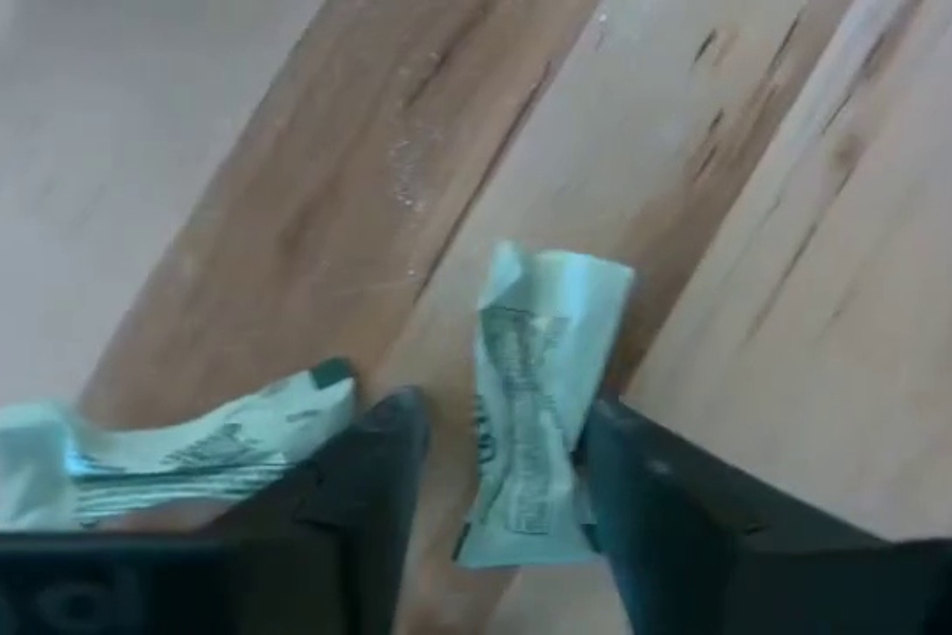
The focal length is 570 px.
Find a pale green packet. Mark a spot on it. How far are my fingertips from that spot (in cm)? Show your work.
Where the fingertips would meet: pixel (506, 424), depth ≈ 11.0 cm
Pale green packet: pixel (552, 297), depth ≈ 8.6 cm
Forward = object depth - fingertip depth = 8.6 - 11.0 = -2.4 cm
Right of the fingertips ≈ 0.5 cm
Down from the fingertips ≈ -2.3 cm
Distance = sqrt(forward^2 + right^2 + down^2) = sqrt((-2.4)^2 + 0.5^2 + (-2.3)^2) = 3.4 cm
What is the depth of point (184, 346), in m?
0.084
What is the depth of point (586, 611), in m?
0.093
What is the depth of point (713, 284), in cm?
9.0
